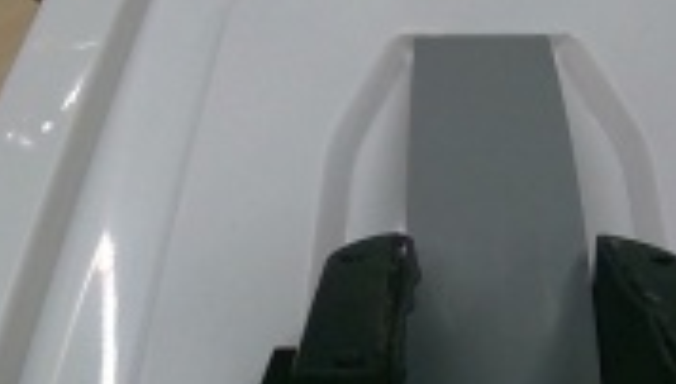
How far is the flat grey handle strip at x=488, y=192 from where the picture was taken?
12.8 cm
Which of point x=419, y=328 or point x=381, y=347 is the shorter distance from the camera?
point x=381, y=347
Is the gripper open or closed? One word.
Open
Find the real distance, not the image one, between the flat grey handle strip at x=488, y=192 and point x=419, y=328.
3.1 cm
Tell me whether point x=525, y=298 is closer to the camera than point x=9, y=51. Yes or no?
yes
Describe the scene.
A glossy white surface with molded ridges fills most of the view. A flat grey strip runs down it, with a recessed area on either side near its top end. Two dark gripper fingers reach in from the bottom, one on each side of the strip.
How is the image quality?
The image is somewhat soft and low in resolution, with bright glare on the glossy surface at the left.
